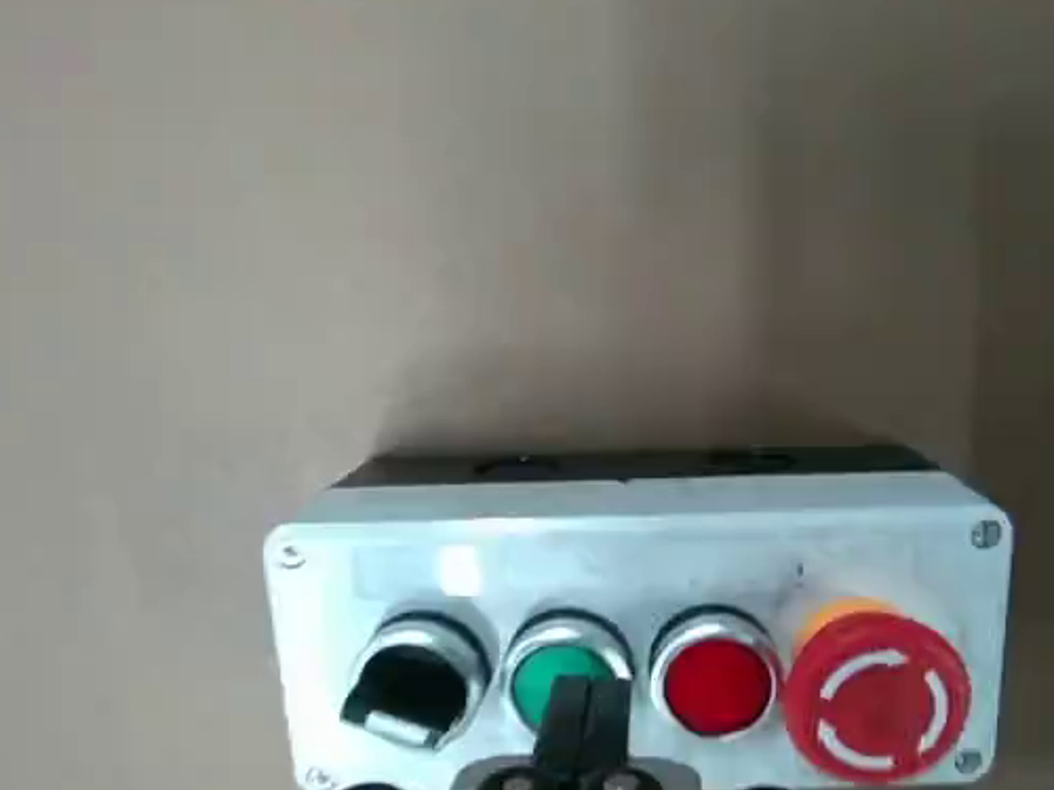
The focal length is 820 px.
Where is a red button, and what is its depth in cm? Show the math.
Location: (880, 687)
Edges: (785, 698), (968, 698)
Apparent span = 968 − 785 = 183 px
Actual span ≈ 3.8 cm
Distance from the camera = focal length × actual span ÷ apparent span = 820 × 3.8 ÷ 183 = 17.0 cm
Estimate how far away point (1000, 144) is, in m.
0.23
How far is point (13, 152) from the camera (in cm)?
22.8
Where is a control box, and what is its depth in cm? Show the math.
Location: (795, 603)
Edges: (274, 632), (1006, 612)
Apparent span = √((1006 − 274)² + (632 − 612)²) = 732 px
Actual span ≈ 16.8 cm
Distance from the camera = focal length × actual span ÷ apparent span = 820 × 16.8 ÷ 732 = 18.8 cm
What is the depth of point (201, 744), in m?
0.27
